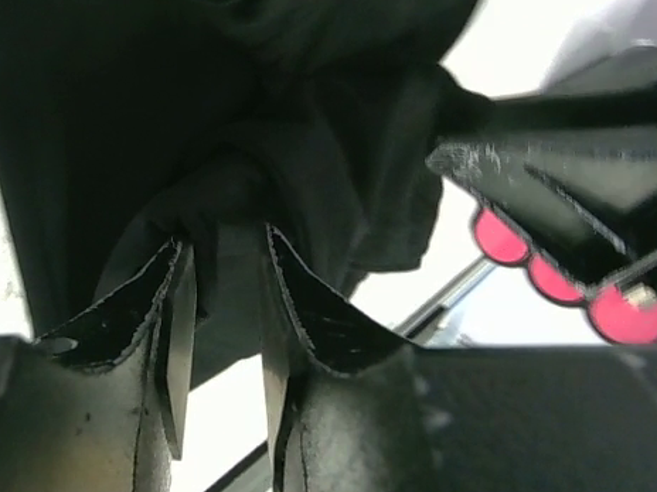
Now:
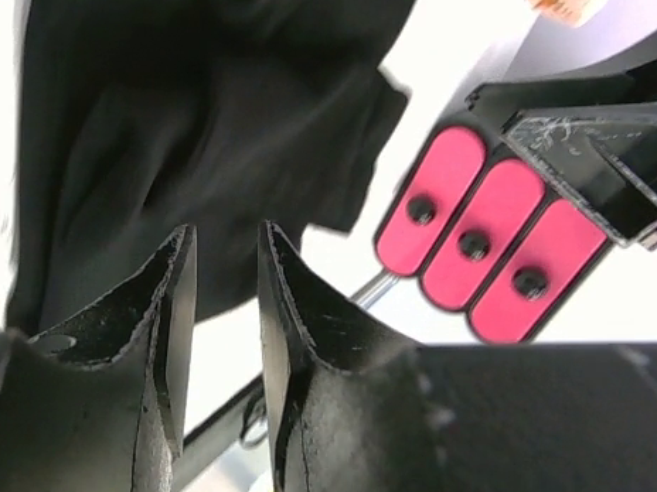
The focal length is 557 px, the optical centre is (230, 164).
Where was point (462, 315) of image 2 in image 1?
[579, 310]
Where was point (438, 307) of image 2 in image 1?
[550, 299]
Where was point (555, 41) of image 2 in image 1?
out of view
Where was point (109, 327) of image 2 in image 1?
on the gripper
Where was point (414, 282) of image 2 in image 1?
[519, 271]
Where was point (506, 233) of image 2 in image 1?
hidden
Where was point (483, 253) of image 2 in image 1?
hidden
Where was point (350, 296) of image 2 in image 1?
[447, 284]
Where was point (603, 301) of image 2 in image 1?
out of view
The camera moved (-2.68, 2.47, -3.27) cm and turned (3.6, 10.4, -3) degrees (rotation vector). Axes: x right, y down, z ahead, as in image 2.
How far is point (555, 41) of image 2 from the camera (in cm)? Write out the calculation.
Same point in image 1: out of view, so can't triangulate
Depth by eye ≈ 67.2 cm
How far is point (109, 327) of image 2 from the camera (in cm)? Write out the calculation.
Same point in image 1: it moves with the camera, so can't triangulate
Depth by eye ≈ 8.0 cm
